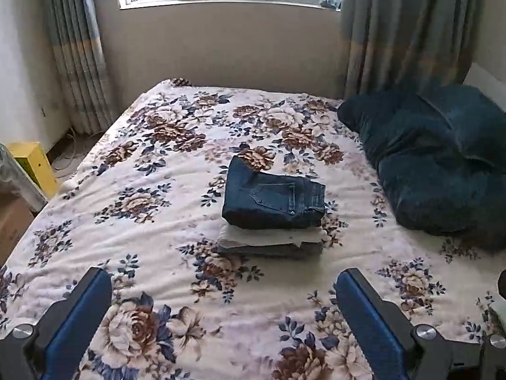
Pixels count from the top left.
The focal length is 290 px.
1. Someone directly in front of the camera, looking back at it, wants to face the cardboard box seen at (0, 221). Should they turn right or left?
right
2. A person stands in front of the camera, facing it. Which of their hands, right or left, is nearer to the cardboard box seen at (0, 221)?
right
